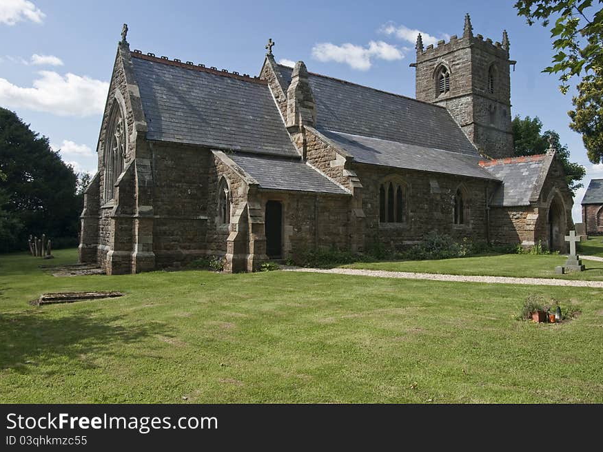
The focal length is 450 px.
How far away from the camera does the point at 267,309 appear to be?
9.64 m

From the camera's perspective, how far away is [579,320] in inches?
313

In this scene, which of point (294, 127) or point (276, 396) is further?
point (294, 127)

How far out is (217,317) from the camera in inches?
347

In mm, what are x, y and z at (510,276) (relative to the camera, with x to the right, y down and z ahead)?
(6557, 1584, 14026)

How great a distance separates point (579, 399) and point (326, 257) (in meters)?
14.4

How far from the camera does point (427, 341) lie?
679cm

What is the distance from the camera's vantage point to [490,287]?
1161 cm

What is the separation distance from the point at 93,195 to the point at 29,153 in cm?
2068

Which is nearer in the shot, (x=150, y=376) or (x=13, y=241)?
(x=150, y=376)

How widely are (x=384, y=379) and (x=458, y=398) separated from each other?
89cm

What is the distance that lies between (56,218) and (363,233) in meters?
30.8

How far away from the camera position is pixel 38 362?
612cm

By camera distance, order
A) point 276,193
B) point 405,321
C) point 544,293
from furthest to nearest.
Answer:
point 276,193
point 544,293
point 405,321

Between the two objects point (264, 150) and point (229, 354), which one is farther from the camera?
point (264, 150)

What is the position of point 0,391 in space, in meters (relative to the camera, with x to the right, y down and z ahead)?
(-3.40, 1.86, 5.07)

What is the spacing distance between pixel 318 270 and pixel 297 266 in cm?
162

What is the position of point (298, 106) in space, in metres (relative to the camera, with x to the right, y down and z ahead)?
(-0.14, -6.01, 22.55)

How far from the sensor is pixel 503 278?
13.9 m

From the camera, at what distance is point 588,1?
6.00 meters

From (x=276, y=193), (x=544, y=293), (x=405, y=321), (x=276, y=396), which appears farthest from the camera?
(x=276, y=193)

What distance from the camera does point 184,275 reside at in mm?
16129
